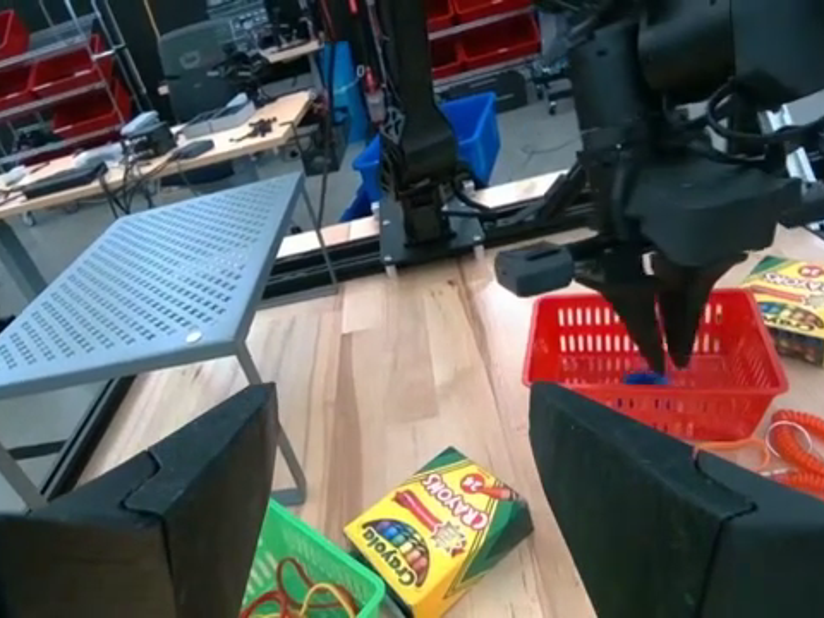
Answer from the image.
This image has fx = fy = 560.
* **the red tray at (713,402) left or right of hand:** right
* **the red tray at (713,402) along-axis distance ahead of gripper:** 8 inches
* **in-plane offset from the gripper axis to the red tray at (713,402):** 8 inches right and 5 inches down
